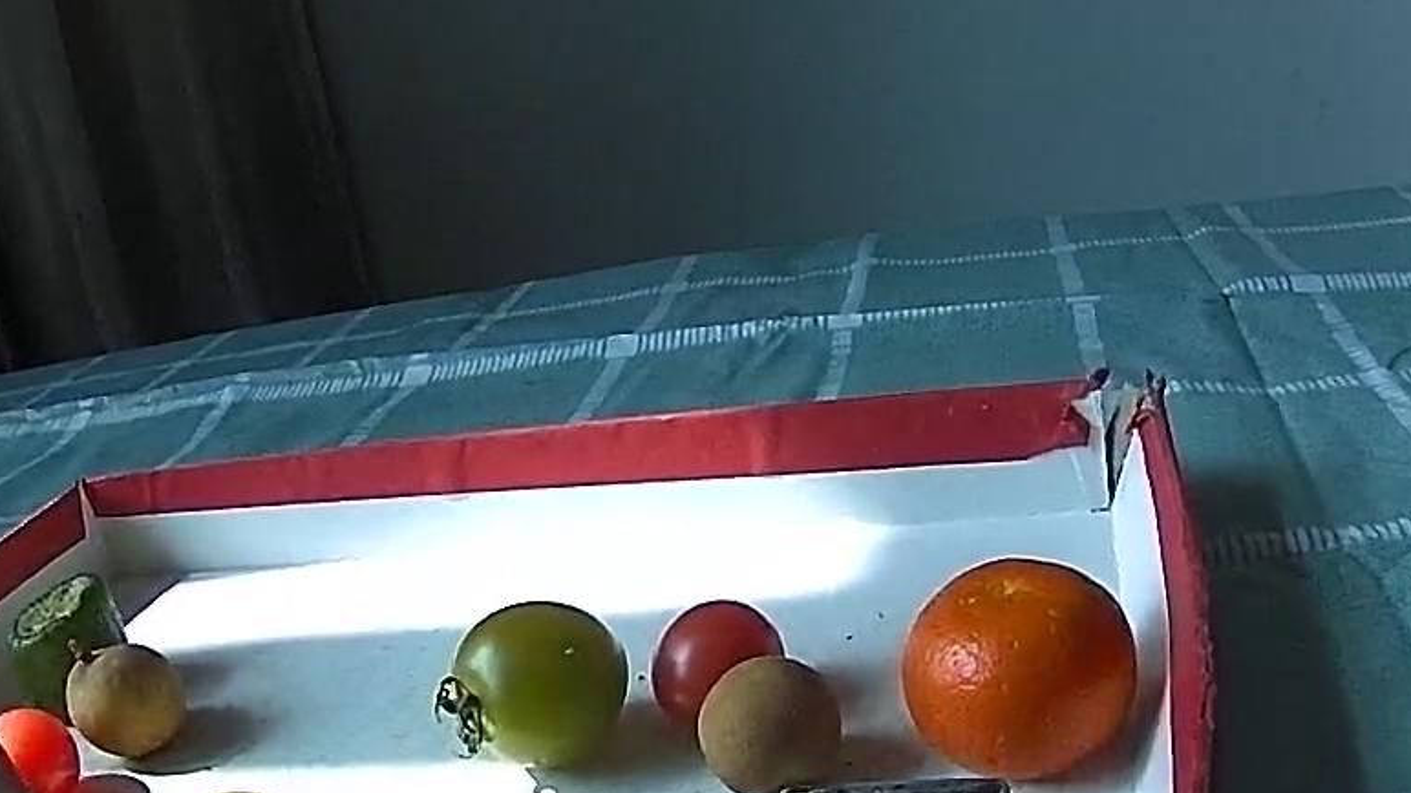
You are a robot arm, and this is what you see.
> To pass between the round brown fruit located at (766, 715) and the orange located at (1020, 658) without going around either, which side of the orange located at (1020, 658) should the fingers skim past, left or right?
left
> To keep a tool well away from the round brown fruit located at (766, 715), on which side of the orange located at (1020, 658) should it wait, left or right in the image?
right
